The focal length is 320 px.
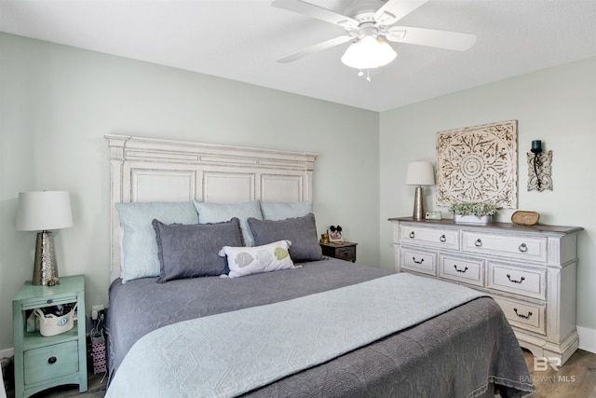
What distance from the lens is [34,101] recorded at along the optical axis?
7.56ft

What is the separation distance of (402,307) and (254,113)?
248 centimetres

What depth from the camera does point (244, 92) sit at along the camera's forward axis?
3.26 meters

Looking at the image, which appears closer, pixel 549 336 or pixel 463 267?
pixel 549 336

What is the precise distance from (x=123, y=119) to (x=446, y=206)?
3432 millimetres

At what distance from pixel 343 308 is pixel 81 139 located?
7.69 feet

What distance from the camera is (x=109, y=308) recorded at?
222 centimetres

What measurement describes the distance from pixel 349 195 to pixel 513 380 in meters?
2.66

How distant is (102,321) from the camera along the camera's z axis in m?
2.49

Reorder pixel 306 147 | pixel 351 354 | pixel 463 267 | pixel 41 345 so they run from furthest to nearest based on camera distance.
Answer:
pixel 306 147, pixel 463 267, pixel 41 345, pixel 351 354

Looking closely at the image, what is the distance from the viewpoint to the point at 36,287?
2.13 m

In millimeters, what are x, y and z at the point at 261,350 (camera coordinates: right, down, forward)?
(-134, 552, 1149)

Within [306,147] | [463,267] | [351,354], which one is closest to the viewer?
[351,354]

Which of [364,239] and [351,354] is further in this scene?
[364,239]

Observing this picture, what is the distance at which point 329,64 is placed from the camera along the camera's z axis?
2.80m

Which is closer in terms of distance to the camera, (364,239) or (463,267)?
(463,267)

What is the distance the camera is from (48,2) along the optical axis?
1.87m

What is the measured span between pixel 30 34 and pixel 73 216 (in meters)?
1.33

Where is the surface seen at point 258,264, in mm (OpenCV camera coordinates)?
(-287, 473, 2297)

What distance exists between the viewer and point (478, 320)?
1.61 m

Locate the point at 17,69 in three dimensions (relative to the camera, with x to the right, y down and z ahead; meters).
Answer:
(-2.00, -0.92, 2.26)

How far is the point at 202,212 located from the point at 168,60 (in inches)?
52.4

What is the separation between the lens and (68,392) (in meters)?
2.06
